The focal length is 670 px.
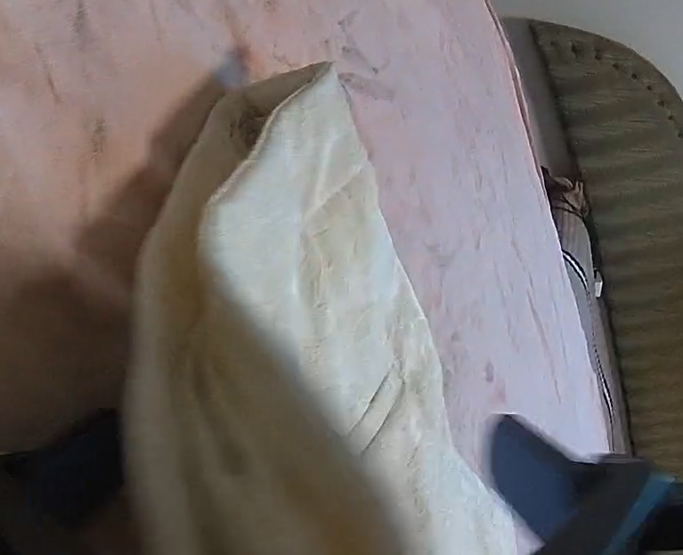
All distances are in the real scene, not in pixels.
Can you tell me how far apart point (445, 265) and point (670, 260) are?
1414 mm

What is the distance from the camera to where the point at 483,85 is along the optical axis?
0.58 metres

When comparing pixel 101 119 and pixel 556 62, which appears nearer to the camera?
pixel 101 119

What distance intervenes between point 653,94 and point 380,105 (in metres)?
1.30

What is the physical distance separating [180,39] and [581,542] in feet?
0.55

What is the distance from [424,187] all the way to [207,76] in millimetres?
208

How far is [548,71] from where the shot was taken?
1.43m

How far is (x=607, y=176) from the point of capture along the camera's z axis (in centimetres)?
150.4

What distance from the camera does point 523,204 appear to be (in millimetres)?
638

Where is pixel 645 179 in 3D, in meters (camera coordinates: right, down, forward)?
(0.738, -0.234, 1.484)

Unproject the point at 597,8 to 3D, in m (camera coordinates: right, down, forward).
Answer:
(0.588, -0.609, 1.351)

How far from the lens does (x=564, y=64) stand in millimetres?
1403

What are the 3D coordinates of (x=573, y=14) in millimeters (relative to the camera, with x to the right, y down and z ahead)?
(534, -597, 1374)

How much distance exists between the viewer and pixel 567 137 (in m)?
1.49

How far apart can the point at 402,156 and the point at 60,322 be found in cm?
24.6

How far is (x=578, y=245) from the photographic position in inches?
53.07

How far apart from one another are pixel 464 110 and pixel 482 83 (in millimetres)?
90

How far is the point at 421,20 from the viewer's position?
42.7 cm

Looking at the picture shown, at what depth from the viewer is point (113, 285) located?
0.15 meters
